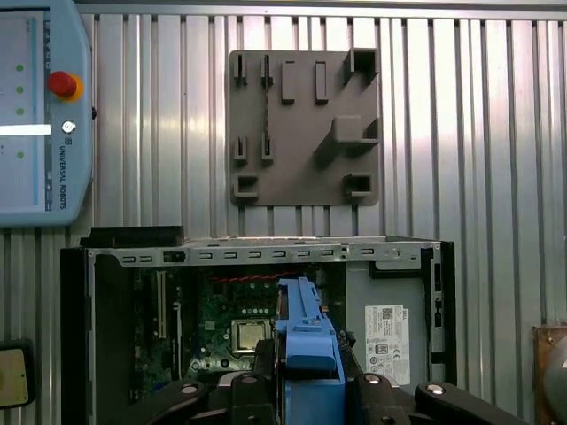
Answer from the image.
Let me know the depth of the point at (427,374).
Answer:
33.7 centimeters or so.
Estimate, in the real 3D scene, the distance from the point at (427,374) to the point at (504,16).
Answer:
Best guess: 52.0 centimeters.
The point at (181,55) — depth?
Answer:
Maybe 48.8 centimeters.
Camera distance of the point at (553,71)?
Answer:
Roughly 51.7 centimeters from the viewpoint.
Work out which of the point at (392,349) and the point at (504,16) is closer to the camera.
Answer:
The point at (392,349) is closer.
